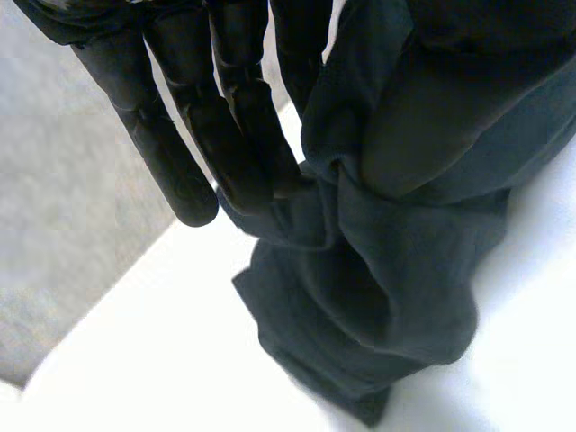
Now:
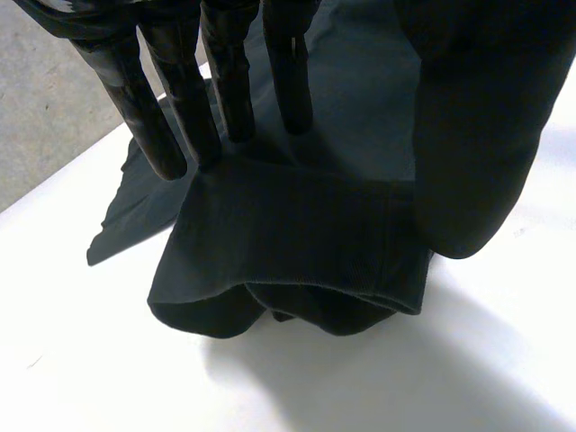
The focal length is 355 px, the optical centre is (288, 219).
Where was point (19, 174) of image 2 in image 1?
[98, 276]
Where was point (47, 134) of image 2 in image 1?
[120, 232]
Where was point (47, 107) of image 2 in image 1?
[118, 207]
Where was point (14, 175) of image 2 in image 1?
[94, 278]
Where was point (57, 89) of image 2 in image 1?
[126, 188]
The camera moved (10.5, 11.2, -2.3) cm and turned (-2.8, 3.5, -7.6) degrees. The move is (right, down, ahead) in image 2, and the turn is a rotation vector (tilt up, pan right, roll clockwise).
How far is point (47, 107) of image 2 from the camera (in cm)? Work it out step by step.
In image 1: (118, 207)
Lens distortion: small
Corrected for the turn = (118, 207) rotated by (2.8, -3.5, 7.6) degrees = (94, 164)
Parallax in y = 164 - 107 = 57 px
Pixels from centre = 164 - 219 = -55 px
Depth = (focal length · move down - pixels from centre · move ahead) / parallax = (355 · 11.2 - (-55) · (-2.3)) / 57 = (3976 - 126.5) / 57 = 3849.5 / 57 = 67.5 cm
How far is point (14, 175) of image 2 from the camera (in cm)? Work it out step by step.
In image 1: (94, 278)
Lens distortion: small
Corrected for the turn = (94, 278) rotated by (2.8, -3.5, 7.6) degrees = (61, 234)
Parallax in y = 234 - 175 = 59 px
Pixels from centre = 234 - 219 = 15 px
Depth = (focal length · move down - pixels from centre · move ahead) / parallax = (355 · 11.2 - 15 · (-2.3)) / 59 = (3976 - (-34.5)) / 59 = 4010.5 / 59 = 68.0 cm
